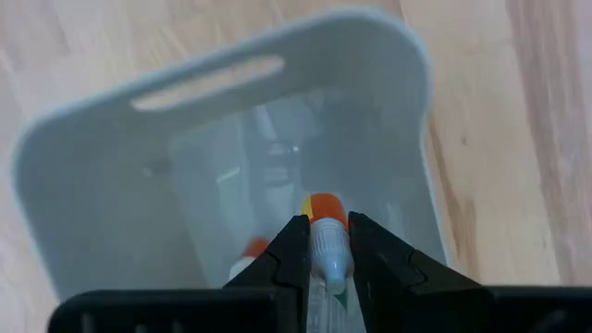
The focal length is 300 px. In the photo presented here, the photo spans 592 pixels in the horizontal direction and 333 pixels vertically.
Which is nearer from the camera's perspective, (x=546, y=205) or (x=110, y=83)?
(x=546, y=205)

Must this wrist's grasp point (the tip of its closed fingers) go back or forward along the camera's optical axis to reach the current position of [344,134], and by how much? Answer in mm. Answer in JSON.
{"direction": "forward", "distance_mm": 53}

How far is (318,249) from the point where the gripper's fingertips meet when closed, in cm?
2.2

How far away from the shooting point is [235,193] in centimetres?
17.6

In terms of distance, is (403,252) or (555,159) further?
(555,159)

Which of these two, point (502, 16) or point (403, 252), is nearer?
point (403, 252)

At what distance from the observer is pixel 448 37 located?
5.93 inches

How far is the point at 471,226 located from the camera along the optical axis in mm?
160

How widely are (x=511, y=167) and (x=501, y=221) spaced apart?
29mm

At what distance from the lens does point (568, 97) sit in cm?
14.5

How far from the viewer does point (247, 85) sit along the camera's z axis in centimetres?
16.3

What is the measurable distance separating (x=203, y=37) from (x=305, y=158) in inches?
3.57

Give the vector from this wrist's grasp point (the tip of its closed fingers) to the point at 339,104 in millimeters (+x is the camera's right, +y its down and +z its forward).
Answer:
(12, -54, 48)

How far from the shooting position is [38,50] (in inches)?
7.42

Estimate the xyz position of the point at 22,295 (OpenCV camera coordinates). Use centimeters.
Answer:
(-19.9, 9.1, 21.5)

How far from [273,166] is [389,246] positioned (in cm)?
10.2

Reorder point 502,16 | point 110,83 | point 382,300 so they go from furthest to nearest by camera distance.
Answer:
point 110,83 → point 502,16 → point 382,300

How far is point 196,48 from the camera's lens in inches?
6.76

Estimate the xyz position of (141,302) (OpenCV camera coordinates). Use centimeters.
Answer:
(-1.9, 1.6, 3.5)

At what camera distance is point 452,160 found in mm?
157

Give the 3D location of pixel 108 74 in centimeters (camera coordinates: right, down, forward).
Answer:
(-11.7, -5.9, 18.3)

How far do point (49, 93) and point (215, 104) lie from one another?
0.118 m

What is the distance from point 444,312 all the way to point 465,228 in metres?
0.133

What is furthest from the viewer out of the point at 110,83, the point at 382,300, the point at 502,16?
the point at 110,83

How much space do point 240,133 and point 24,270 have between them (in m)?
0.192

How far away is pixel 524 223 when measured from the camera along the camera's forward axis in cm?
15.6

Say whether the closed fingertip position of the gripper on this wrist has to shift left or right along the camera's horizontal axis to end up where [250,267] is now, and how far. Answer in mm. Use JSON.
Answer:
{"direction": "left", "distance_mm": 21}
